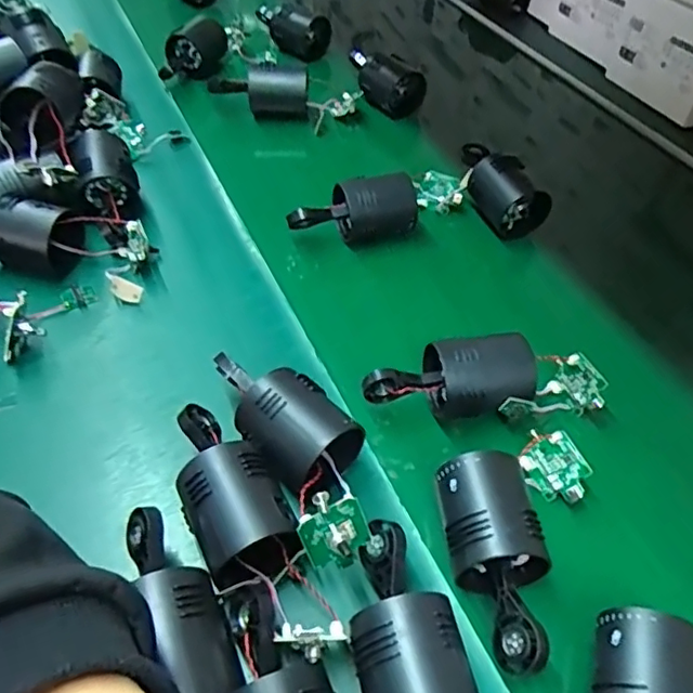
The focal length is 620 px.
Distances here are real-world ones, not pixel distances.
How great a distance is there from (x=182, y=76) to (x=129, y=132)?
174mm

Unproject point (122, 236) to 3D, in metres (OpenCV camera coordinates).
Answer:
(-0.186, -0.091, 0.516)

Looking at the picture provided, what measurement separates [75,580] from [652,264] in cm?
80.6

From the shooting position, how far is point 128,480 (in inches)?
15.61

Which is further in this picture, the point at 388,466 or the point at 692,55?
the point at 692,55

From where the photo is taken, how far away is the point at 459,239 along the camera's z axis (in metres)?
0.630

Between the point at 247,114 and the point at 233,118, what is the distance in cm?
2.1

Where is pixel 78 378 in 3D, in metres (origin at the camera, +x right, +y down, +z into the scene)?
(-0.192, 0.023, 0.447)

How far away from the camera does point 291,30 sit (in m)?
0.801

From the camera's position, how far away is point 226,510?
33.1cm

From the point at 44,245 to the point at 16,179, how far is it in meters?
0.068

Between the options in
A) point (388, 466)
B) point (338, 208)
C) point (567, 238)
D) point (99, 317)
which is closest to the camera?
point (388, 466)

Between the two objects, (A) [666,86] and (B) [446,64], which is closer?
(A) [666,86]

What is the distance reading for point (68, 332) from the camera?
47.7 cm

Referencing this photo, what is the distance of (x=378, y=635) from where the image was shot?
29.4cm

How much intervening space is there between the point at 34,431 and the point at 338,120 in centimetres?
48.1

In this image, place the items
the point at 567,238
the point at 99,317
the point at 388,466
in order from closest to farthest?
the point at 388,466 → the point at 99,317 → the point at 567,238

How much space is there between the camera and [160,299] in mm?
514

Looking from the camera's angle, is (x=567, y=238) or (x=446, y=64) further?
(x=446, y=64)

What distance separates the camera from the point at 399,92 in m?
0.717

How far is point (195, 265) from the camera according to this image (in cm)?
54.9

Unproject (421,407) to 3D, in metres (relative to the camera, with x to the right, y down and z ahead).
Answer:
(0.055, 0.045, 0.456)

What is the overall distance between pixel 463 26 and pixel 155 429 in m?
0.880
